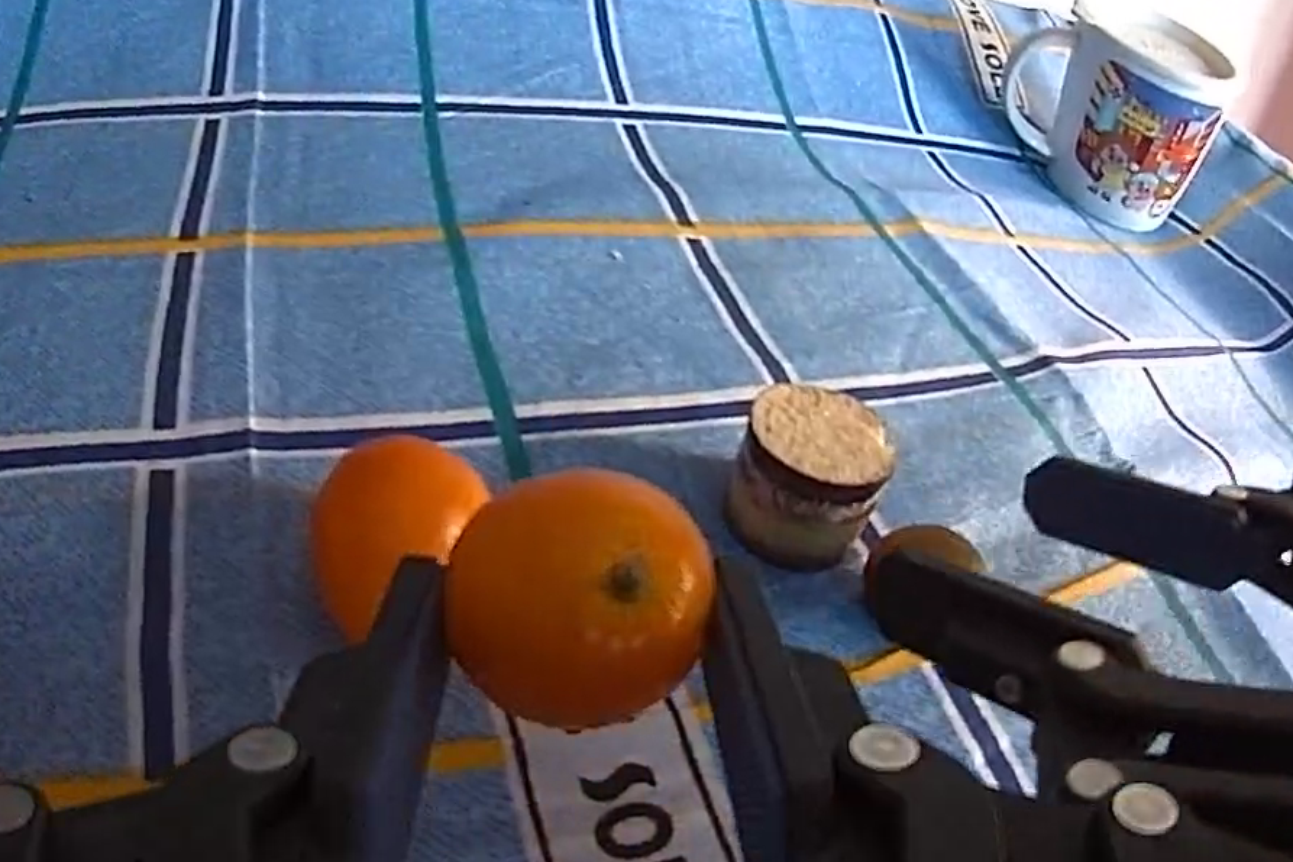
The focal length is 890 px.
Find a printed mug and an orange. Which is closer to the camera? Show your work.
Printed mug: pixel (1141, 102), depth ≈ 33.7 cm
Orange: pixel (578, 586), depth ≈ 9.8 cm
Compare the depths: 9.8 < 33.7
Closer to the camera: orange
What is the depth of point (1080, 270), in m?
0.331
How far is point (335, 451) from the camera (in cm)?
18.6
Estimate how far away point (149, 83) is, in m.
0.282
